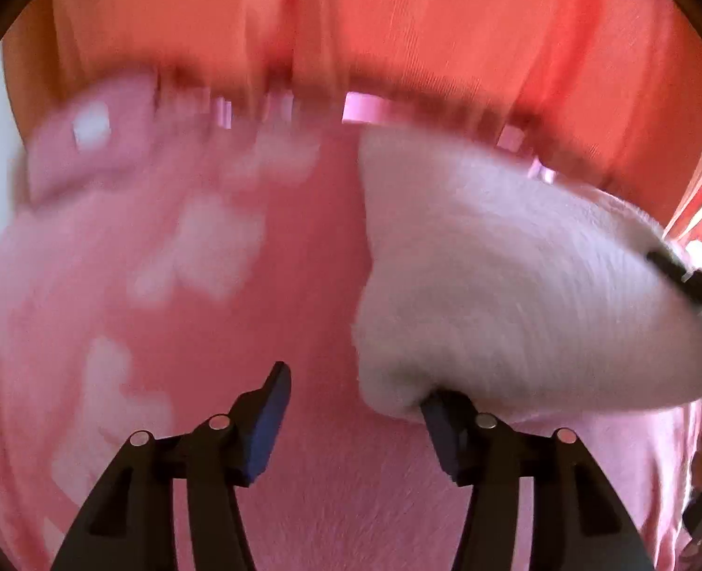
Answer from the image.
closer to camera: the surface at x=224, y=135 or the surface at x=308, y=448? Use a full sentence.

In the comparison between the surface at x=224, y=135 and the surface at x=308, y=448, the closer to the camera is the surface at x=308, y=448.

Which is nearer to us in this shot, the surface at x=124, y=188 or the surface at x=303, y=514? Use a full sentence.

Looking at the surface at x=124, y=188 and the surface at x=303, y=514, what sits nearer the lens is the surface at x=303, y=514.

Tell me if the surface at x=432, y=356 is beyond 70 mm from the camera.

yep

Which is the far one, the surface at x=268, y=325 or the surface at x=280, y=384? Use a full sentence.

In terms of distance to the camera, between the surface at x=268, y=325 and the surface at x=280, y=384 the larger belongs to the surface at x=268, y=325.

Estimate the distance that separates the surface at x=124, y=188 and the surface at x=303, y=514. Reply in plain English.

Straight-line distance, the surface at x=124, y=188 to the surface at x=303, y=514: 345 mm.

